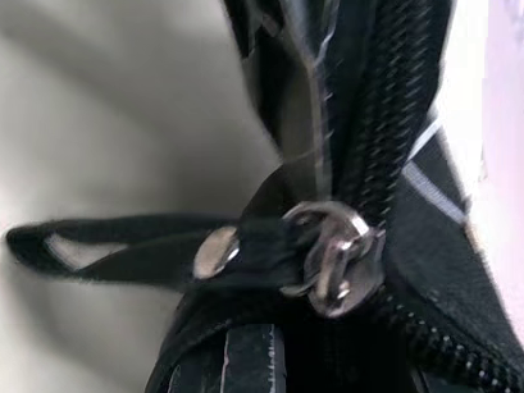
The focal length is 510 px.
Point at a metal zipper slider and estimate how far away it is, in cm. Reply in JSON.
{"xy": [343, 260], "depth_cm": 6.4}
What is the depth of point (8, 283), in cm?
11.5
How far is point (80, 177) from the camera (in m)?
0.133
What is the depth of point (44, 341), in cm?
12.0
